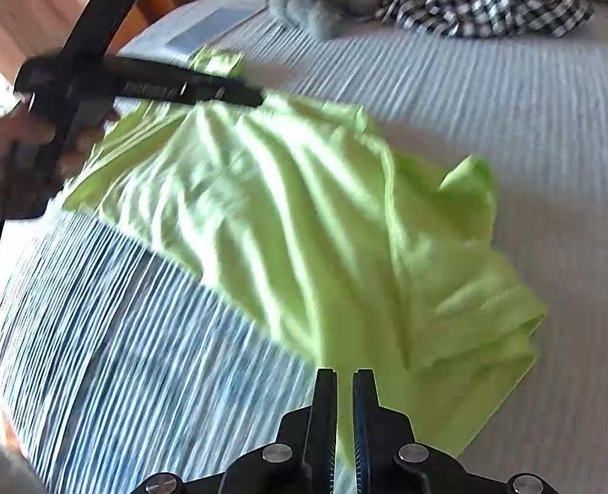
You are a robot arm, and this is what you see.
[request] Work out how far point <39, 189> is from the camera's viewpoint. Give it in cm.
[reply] 22.4 cm, roughly.
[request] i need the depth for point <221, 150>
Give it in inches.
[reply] That's 13.2 in.
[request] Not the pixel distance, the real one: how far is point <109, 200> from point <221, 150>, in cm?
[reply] They're about 14.7 cm apart.
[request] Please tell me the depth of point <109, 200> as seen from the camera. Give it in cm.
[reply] About 37.4 cm.
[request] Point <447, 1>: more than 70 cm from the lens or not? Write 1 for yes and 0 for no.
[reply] 0
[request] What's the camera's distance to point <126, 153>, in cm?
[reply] It's roughly 39.4 cm from the lens.
